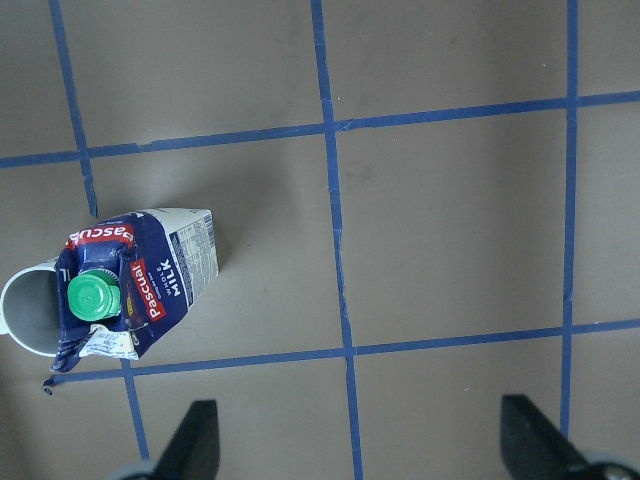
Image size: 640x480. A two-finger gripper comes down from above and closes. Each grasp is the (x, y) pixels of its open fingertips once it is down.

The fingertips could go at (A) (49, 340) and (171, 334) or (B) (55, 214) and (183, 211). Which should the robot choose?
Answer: A

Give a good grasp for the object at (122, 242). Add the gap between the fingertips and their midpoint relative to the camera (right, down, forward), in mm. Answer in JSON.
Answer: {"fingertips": [[45, 338], [174, 329]], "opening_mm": 89, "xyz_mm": [-144, 64, 314]}

